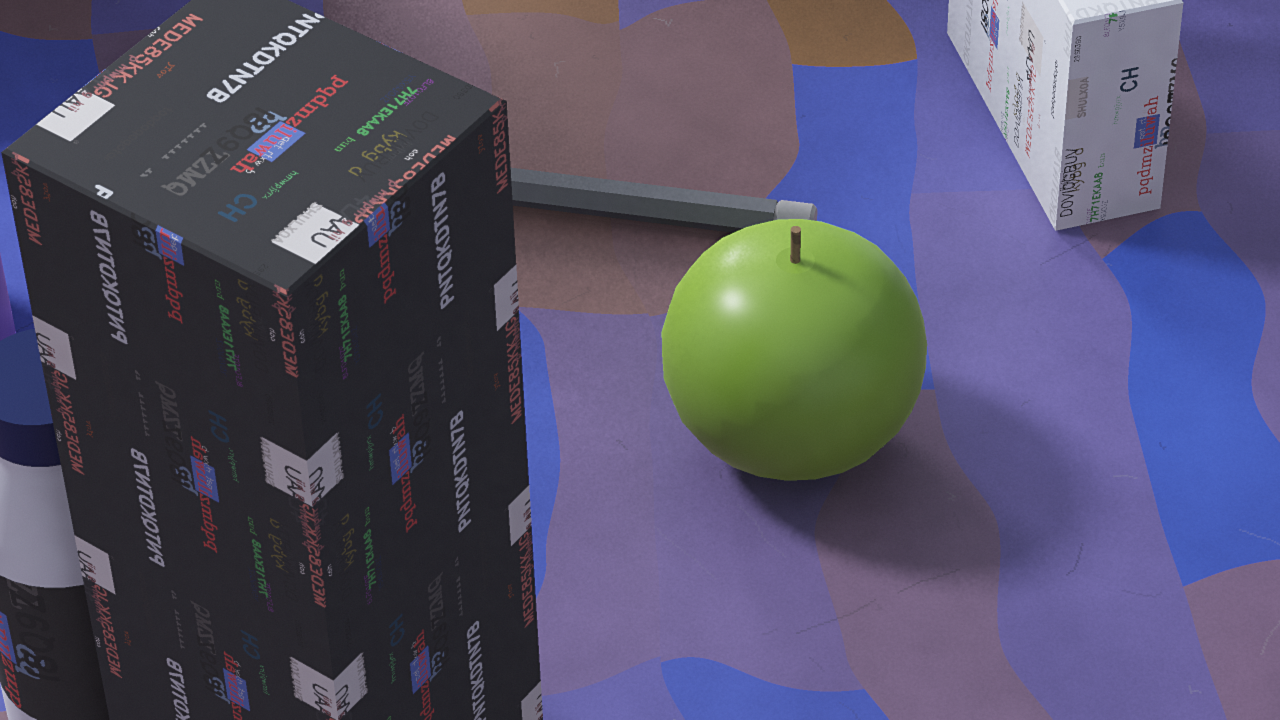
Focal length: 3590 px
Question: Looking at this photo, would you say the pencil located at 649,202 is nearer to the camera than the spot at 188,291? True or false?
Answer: False

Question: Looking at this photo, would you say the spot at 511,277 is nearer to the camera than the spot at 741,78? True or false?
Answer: True

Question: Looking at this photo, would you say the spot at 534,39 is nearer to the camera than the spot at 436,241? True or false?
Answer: False

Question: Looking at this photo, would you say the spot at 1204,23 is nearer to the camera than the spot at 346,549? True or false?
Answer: False

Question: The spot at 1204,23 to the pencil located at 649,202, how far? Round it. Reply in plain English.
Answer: Somewhere around 18 cm.

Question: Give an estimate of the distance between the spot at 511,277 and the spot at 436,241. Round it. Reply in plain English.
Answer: Close to 3 cm.

